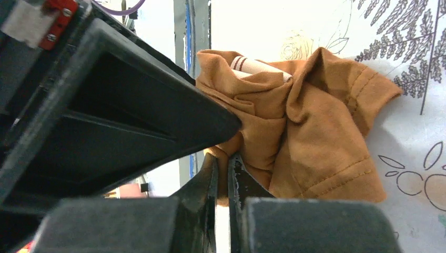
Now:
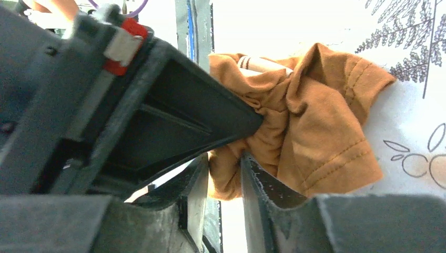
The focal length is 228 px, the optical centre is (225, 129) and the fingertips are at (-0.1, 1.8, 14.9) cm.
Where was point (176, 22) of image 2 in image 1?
[174, 21]
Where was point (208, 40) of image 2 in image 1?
[205, 41]
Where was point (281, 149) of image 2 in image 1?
[276, 157]
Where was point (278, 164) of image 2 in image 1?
[272, 171]
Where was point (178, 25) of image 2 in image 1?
[175, 24]
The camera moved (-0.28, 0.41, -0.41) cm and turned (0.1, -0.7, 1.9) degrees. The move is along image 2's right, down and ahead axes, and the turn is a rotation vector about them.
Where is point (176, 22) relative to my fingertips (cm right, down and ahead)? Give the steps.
In image 1: (174, 21)
Lens distortion: small
With the camera's turn undone = (174, 21) rotated by (-0.1, 0.7, -1.9) degrees = (173, 23)
Disparity in x = 173 - 176 = -3 px, too small to triangulate
Estimated depth ≈ 33.6 cm
Right of the camera = (x - centre x) × depth / focal length = (176 - 225) × 33.6 / 228 = -7.2 cm
Down from the camera = (y - centre y) × depth / focal length = (22 - 129) × 33.6 / 228 = -15.8 cm
Offset = (right, down, depth) - fingertips = (-7.2, -15.8, 33.6) - (-0.1, 1.8, 14.9) = (-7.1, -17.6, 18.7) cm
Is that point where the fingertips would close? no
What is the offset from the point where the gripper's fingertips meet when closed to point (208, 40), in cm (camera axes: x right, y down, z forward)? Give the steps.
In image 1: (205, 41)
Lens distortion: small
With the camera's turn undone = (205, 41) rotated by (-0.1, 0.7, -1.9) degrees = (205, 42)
Disparity in x = 205 - 208 = -3 px, too small to triangulate
Estimated depth ≈ 25.2 cm
Right of the camera = (x - centre x) × depth / focal length = (208 - 225) × 25.2 / 228 = -1.9 cm
Down from the camera = (y - centre y) × depth / focal length = (40 - 129) × 25.2 / 228 = -9.8 cm
Offset = (right, down, depth) - fingertips = (-1.9, -9.8, 25.2) - (-0.1, 1.8, 14.9) = (-1.8, -11.6, 10.3) cm
Is that point where the fingertips would close? no
